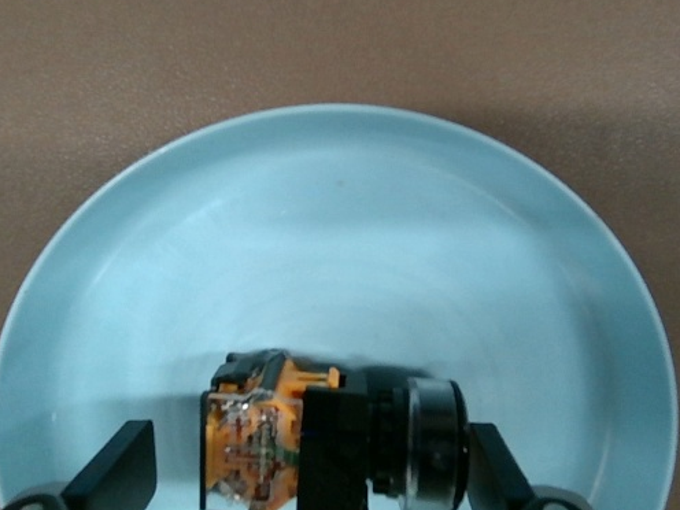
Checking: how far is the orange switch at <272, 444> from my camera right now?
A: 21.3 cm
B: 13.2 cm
B: 13.2 cm

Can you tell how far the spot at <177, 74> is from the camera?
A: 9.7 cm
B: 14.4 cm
B: 14.4 cm

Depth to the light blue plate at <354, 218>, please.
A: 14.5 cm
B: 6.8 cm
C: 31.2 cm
A: 14.5 cm

